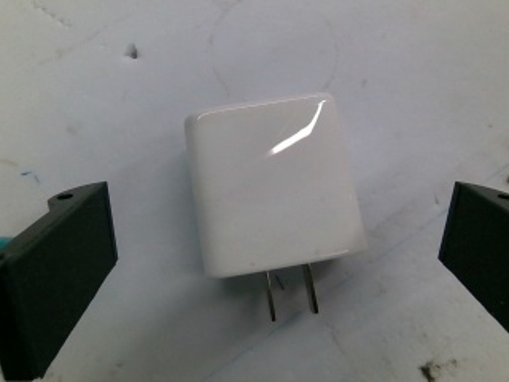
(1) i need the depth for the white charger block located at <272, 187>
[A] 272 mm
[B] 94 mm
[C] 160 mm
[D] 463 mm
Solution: B
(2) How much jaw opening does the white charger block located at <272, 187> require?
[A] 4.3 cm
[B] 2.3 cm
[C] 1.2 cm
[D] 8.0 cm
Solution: A
